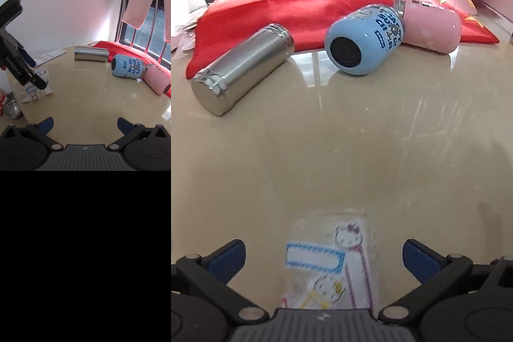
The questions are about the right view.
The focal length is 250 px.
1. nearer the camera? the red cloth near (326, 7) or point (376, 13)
Point (376, 13).
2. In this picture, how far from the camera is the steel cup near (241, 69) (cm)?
27.0 centimeters.
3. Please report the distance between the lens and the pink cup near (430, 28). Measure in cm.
32.8 centimeters.
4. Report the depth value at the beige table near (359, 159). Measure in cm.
25.1 centimeters.
